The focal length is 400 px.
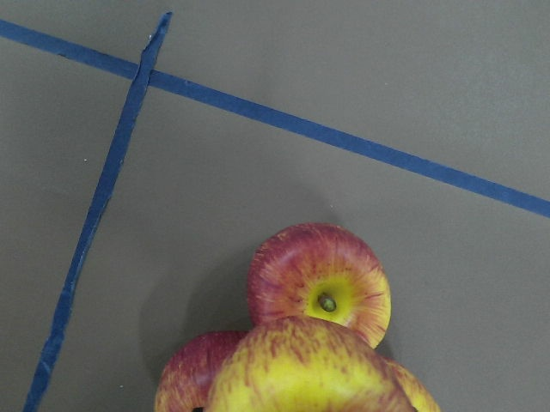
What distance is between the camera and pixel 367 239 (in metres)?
0.24

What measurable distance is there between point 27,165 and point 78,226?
0.05 m

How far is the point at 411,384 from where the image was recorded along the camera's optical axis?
0.645ft

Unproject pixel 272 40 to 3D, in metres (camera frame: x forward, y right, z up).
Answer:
(0.240, -0.002, 0.101)

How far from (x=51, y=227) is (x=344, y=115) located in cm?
18.5

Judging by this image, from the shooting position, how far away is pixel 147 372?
0.761 ft

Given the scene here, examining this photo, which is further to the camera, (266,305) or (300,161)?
(300,161)

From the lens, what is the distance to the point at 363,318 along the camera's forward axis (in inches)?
7.10

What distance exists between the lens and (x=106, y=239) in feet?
0.77

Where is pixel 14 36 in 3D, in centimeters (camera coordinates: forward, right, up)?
(23.3, -15.4, 10.1)

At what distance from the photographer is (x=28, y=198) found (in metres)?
0.23

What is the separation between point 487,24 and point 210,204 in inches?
8.02

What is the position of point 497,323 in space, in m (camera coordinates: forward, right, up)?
(0.244, 0.136, -0.070)

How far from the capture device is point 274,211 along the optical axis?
238 mm

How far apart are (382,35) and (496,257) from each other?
0.15m

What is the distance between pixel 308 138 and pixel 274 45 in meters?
0.06

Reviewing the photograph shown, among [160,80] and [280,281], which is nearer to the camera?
[280,281]

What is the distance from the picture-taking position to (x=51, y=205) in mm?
234

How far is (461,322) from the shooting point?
0.24 m

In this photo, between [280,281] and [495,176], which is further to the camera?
[495,176]
